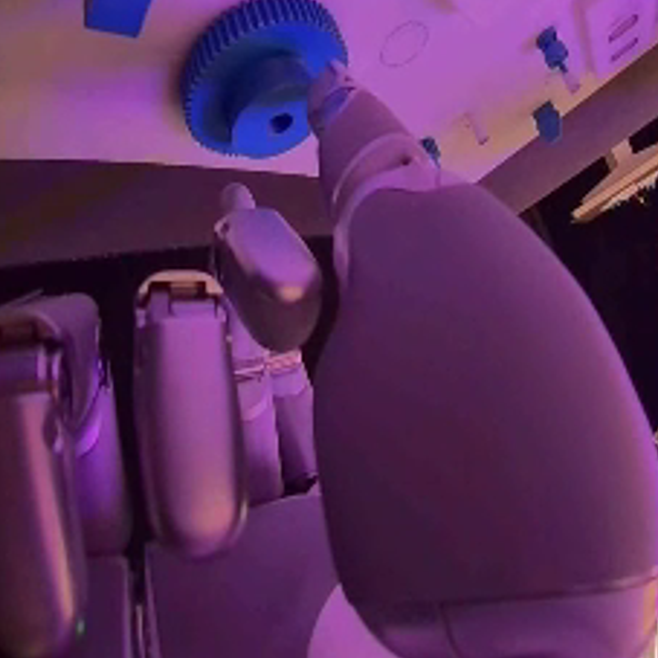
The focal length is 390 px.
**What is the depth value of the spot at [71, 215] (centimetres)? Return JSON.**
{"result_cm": 15.7}

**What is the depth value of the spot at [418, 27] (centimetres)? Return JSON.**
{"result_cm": 13.5}

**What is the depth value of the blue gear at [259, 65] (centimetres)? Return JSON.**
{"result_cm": 10.4}

